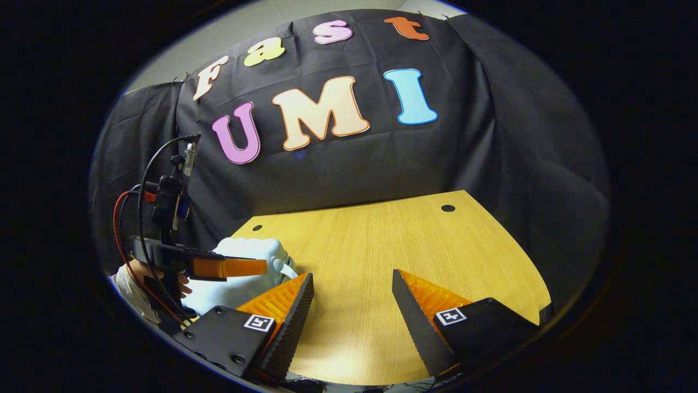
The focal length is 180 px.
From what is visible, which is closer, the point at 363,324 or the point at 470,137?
the point at 363,324

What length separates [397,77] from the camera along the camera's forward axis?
20.78 inches

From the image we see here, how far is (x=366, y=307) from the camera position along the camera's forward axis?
0.322m

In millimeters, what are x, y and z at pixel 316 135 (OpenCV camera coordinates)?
(-137, -308, 655)

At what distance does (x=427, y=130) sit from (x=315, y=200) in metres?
0.613

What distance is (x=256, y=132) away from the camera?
25.10 inches

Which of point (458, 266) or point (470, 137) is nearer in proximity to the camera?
point (458, 266)

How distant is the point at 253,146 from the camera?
66.6 cm

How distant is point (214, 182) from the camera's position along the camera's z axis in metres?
0.761

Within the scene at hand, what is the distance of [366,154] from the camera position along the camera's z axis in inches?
27.06

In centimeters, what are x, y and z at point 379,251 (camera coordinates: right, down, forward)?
(9.0, 17.0, 49.7)

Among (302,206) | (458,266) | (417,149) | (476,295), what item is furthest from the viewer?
(302,206)

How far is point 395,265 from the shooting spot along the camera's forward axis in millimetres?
433

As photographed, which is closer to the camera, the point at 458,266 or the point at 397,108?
the point at 458,266

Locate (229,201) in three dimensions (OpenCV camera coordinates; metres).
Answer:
(-0.681, 0.002, 0.819)

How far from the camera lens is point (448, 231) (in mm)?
506

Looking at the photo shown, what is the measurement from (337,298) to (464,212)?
571 millimetres

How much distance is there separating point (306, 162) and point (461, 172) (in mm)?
729

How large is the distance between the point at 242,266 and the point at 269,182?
0.641 meters

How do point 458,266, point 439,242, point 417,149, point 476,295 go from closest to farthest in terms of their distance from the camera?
point 476,295, point 458,266, point 439,242, point 417,149

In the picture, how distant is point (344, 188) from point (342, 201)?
7.4 centimetres

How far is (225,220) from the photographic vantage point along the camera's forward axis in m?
0.872

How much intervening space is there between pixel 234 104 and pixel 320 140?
51.3 centimetres
